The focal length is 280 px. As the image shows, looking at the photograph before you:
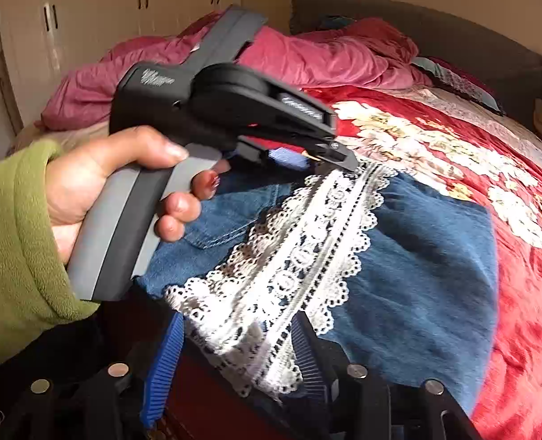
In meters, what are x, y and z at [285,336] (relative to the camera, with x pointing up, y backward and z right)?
(-0.059, -0.132, 0.009)

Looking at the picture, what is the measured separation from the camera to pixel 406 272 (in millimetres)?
152

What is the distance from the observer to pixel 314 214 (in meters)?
0.183

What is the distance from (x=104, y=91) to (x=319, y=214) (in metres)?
0.531

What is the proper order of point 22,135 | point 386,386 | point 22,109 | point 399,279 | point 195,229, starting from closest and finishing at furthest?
point 386,386
point 399,279
point 195,229
point 22,135
point 22,109

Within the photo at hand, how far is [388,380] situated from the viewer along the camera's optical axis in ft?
0.363

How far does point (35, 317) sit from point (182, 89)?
5.86 inches

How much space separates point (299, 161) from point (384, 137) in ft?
0.626

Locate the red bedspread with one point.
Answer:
[529,313]

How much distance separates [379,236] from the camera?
0.564ft

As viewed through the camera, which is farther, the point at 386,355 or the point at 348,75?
the point at 348,75

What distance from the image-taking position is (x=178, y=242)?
0.190 metres

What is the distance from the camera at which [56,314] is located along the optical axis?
110 millimetres

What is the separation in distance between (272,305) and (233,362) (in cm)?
3.8

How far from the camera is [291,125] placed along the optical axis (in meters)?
0.149

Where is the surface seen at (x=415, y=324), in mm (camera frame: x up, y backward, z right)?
(-55, -129, 82)

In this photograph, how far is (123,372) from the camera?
65 millimetres

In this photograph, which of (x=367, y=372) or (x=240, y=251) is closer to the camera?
(x=367, y=372)
